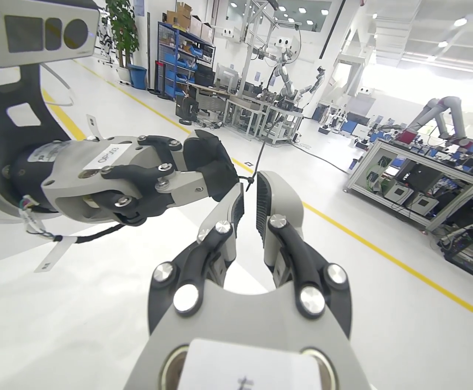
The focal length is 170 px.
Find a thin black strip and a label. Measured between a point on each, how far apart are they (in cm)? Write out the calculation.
Thin black strip: at (327, 37), depth ≈ 502.0 cm
Label: at (214, 365), depth ≈ 4.5 cm
Gap in the image plane ≈ 506.6 cm
Depth gap = 502.0 - 4.5 = 497.5 cm
Total distance = sqrt(gap in the image plane^2 + depth gap^2) = sqrt(506.6^2 + 497.5^2) = 710.0 cm
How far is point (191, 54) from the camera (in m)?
4.28
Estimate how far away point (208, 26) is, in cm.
434.1
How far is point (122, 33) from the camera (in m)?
4.03
